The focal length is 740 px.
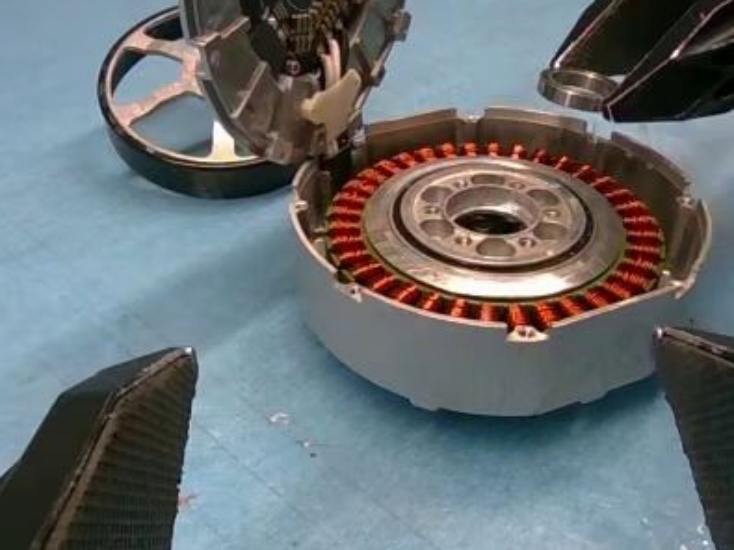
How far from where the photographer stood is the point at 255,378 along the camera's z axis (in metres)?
0.169

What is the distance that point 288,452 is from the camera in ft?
0.501

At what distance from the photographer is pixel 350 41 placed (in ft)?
0.608

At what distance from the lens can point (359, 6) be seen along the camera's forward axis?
0.186 m

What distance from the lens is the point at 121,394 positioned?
8.0 centimetres

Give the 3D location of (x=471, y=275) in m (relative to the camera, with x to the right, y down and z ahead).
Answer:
(0.022, 0.000, 0.153)

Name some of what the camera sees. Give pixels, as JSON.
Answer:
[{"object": "spoked rotor", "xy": [181, 112]}]

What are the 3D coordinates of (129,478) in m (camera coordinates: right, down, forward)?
(-0.026, 0.022, 0.079)

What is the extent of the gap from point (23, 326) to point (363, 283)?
91mm

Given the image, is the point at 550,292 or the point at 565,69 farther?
the point at 565,69

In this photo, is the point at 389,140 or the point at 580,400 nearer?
the point at 580,400

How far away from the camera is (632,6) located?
17.9 cm

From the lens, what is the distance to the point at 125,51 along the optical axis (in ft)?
0.800

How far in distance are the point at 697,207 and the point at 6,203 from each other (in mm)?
198

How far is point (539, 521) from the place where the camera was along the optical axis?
140 millimetres

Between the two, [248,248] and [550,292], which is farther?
[248,248]

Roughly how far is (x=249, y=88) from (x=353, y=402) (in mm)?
71

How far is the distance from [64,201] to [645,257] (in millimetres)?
172
